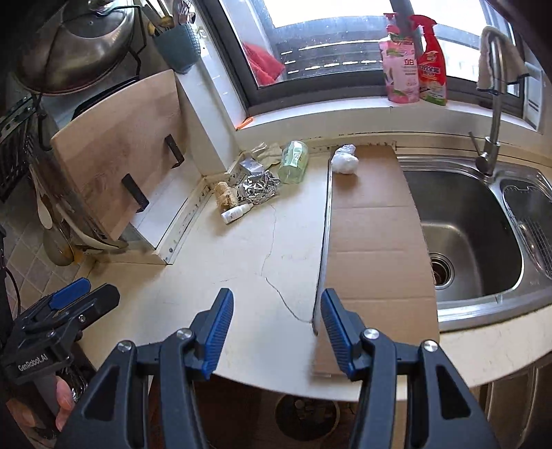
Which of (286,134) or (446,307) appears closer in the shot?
(446,307)

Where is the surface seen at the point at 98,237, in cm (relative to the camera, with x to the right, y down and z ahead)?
(-44.1, 0.1, 38.3)

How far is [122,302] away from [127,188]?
295 mm

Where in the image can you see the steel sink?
(476,235)

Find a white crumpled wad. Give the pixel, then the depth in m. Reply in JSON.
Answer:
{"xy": [343, 161], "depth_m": 0.392}

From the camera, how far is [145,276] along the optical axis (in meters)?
0.439

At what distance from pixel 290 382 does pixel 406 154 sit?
0.545 metres

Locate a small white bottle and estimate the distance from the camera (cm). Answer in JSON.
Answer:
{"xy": [236, 212], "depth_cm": 44.2}

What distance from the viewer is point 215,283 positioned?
0.362m

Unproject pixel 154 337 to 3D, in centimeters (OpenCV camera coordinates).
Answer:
(-23.3, 19.0, 31.9)

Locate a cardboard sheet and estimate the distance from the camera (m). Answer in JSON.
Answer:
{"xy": [373, 242], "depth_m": 0.306}

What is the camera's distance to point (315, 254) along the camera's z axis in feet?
1.107

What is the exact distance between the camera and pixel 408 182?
43.6 centimetres

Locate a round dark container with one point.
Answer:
(307, 418)

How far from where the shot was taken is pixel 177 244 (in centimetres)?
46.8

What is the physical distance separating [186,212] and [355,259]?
41.5 cm

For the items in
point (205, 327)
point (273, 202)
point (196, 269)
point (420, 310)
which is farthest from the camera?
point (273, 202)

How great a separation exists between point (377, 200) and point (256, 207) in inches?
10.11

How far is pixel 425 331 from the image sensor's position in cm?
19.5

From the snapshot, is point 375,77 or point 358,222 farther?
point 375,77

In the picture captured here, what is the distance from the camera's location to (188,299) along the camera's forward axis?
1.164ft

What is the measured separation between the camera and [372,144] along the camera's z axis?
47.8 cm
